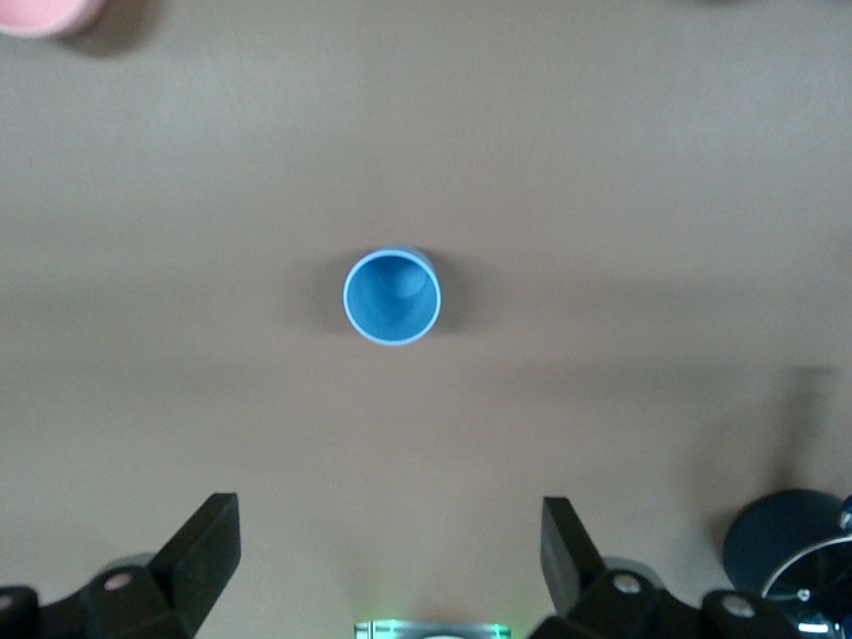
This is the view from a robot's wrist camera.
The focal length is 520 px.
In image space, the end effector points at the blue cup near (392, 289) after moving up.
From the hand's current position, the blue cup near (392, 289) is to the left.
